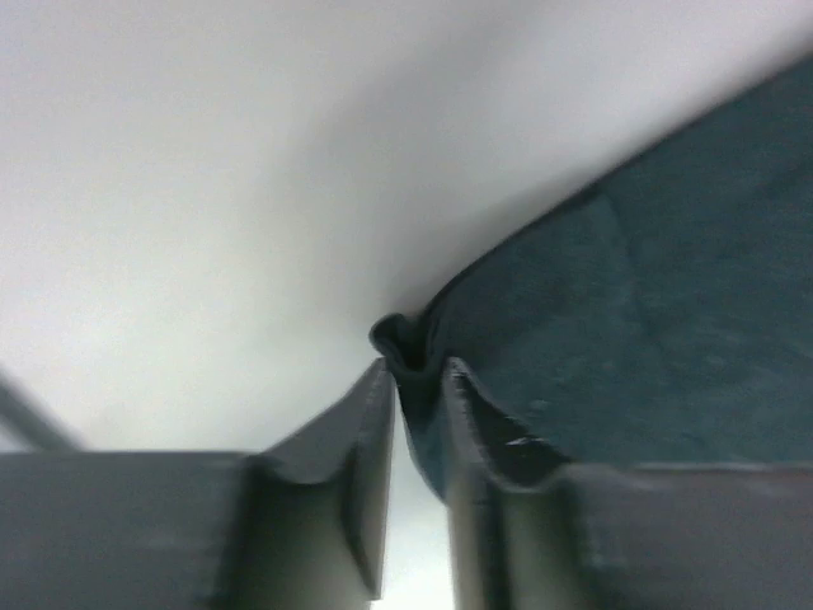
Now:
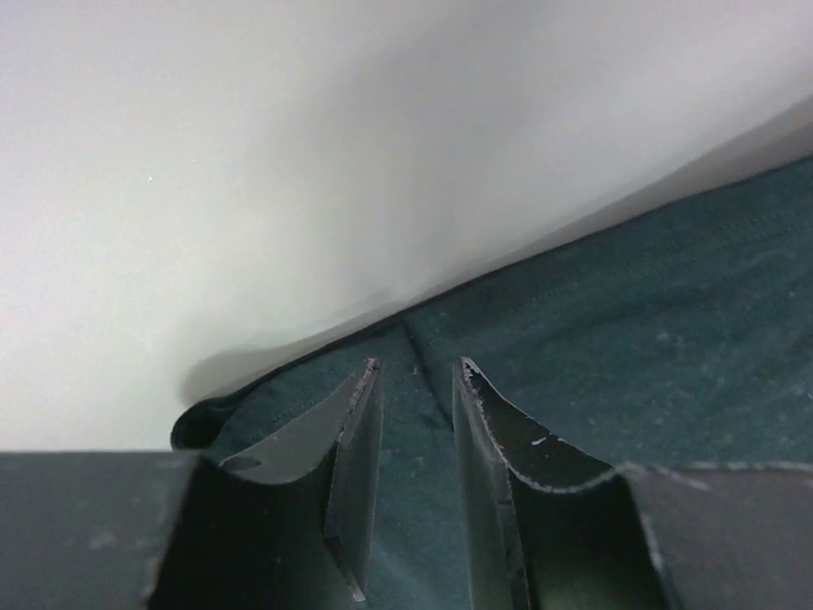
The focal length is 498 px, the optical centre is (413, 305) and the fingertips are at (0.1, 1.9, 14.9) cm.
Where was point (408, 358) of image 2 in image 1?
[611, 231]
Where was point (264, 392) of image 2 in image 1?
[461, 291]
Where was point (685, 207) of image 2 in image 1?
out of view
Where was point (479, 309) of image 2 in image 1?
[682, 164]
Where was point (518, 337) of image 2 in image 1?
[722, 197]
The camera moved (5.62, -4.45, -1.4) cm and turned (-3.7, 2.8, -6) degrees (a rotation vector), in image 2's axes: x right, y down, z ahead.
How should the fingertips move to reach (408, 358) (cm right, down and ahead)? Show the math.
Match in image 1: (611, 231)
Lens distortion: small
With the camera's turn undone = (611, 231) rotated by (3.7, -2.8, 6) degrees = (593, 219)
Shift in x = 593 − 408 = 185 px
Pixels from centre = 593 − 413 = 180 px
Depth = (focal length × move right − pixels from centre × move ahead) ÷ shift = (498 × 5.62 − 180 × (-1.4)) ÷ 185 = (2798.76 − (-252)) ÷ 185 = 3050.76 ÷ 185 = 16.5 cm
Right of the camera = (x − centre x) × depth ÷ focal length = (408 − 413) × 16.5 ÷ 498 = -0.2 cm
Down from the camera = (y − centre y) × depth ÷ focal length = (358 − 305) × 16.5 ÷ 498 = 1.8 cm
From the fingertips = (right, down, depth) − fingertips = (-0.2, 1.8, 16.5) − (0.1, 1.9, 14.9) = (-0.3, -0.1, 1.6) cm
Is that point where the fingertips would close? maybe
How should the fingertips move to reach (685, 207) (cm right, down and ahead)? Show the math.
Match in image 1: out of view, so can't triangulate
Depth by eye ≈ 14.8 cm
Right of the camera = (x − centre x) × depth ÷ focal length = (685 − 413) × 14.8 ÷ 498 = 8.1 cm
Down from the camera = (y − centre y) × depth ÷ focal length = (207 − 305) × 14.8 ÷ 498 = -2.9 cm
From the fingertips = (right, down, depth) − fingertips = (8.1, -2.9, 14.8) − (0.1, 1.9, 14.9) = (8.0, -4.8, -0.1) cm
Is that point where the fingertips would close? no
